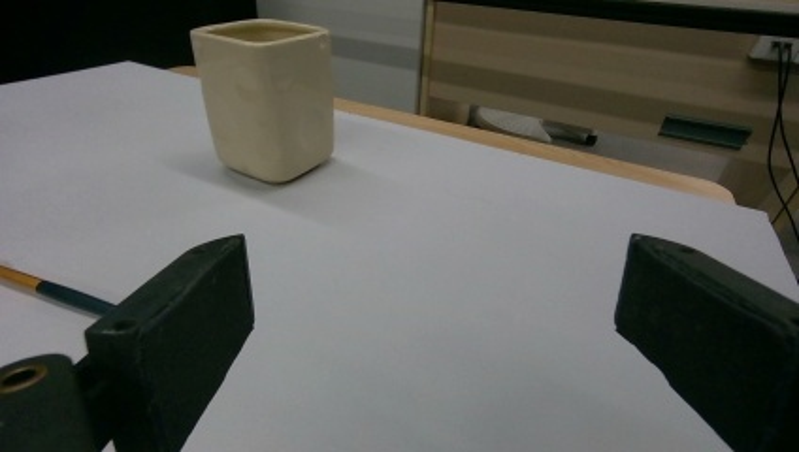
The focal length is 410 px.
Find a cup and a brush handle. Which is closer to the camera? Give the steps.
Cup: pixel (264, 98), depth ≈ 27.9 cm
Brush handle: pixel (51, 287), depth ≈ 21.1 cm
Comparison: 21.1 < 27.9
Closer to the camera: brush handle
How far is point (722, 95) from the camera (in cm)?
112.1
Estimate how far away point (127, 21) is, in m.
1.321
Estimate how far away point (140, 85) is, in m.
0.529
